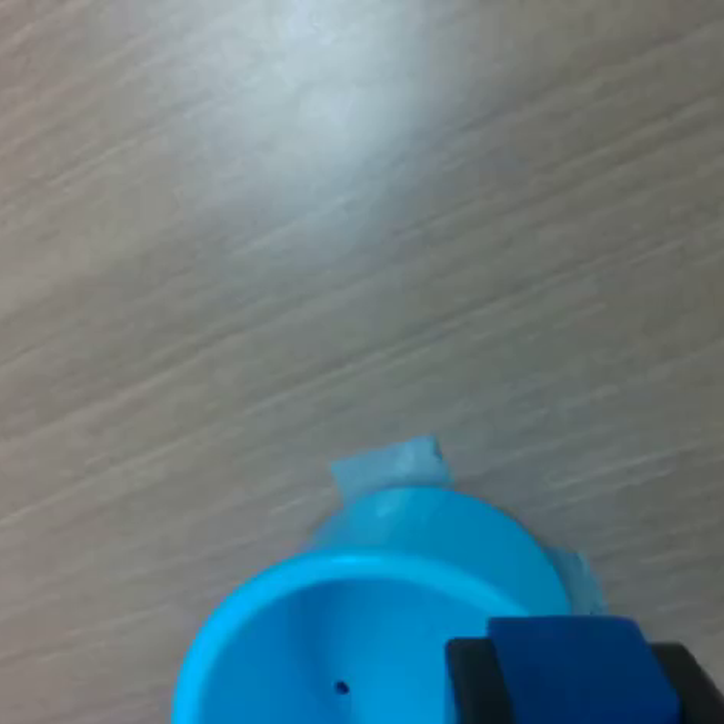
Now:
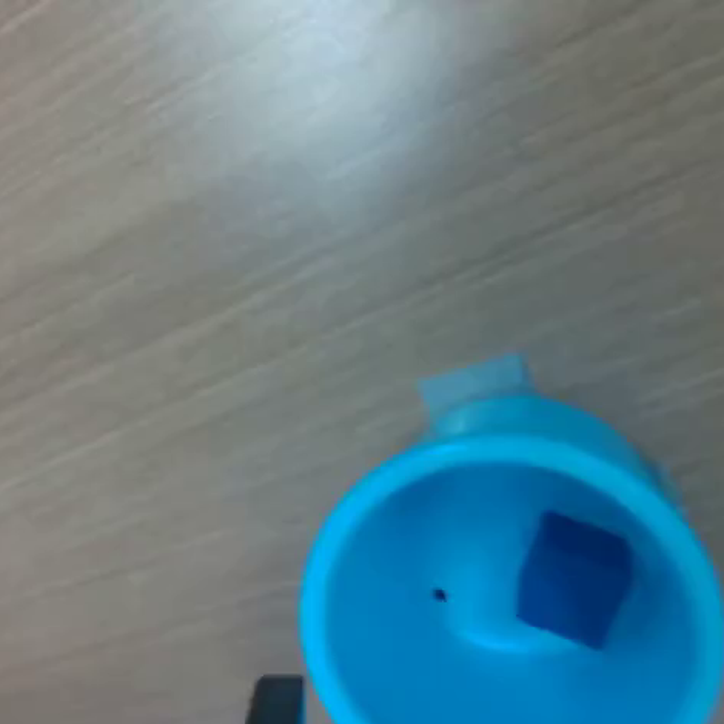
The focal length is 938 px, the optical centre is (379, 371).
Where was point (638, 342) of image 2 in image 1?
[551, 428]
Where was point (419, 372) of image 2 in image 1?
[332, 453]
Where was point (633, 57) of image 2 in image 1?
[541, 143]
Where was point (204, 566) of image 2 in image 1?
[115, 646]
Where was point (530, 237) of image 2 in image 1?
[441, 320]
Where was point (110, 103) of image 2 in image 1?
[16, 176]
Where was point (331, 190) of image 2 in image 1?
[241, 268]
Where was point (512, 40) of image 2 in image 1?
[419, 123]
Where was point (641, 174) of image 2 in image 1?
[551, 260]
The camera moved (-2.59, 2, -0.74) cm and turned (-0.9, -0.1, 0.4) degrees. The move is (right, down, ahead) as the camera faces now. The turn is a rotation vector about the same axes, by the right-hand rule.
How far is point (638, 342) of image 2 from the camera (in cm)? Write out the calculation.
In image 1: (551, 428)
Lens distortion: small
Corrected for the turn = (551, 428) rotated by (0.9, 0.1, -0.4) degrees = (553, 412)
Shift in x = 553 − 638 = -85 px
Pixels from centre = 553 − 379 = 174 px
Depth = (focal length × move right − pixels from centre × move ahead) ÷ shift = (938 × (-2.59) − 174 × (-0.74)) ÷ (-85) = (-2429.42 − (-128.76)) ÷ (-85) = -2300.66 ÷ (-85) = 27.1 cm
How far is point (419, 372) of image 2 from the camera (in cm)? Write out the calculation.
In image 1: (332, 453)
Lens distortion: small
Corrected for the turn = (332, 453) rotated by (0.9, 0.1, -0.4) degrees = (334, 438)
Shift in x = 334 − 419 = -85 px
Pixels from centre = 334 − 379 = -45 px
Depth = (focal length × move right − pixels from centre × move ahead) ÷ shift = (938 × (-2.59) − (-45) × (-0.74)) ÷ (-85) = (-2429.42 − 33.3) ÷ (-85) = -2462.72 ÷ (-85) = 29.0 cm
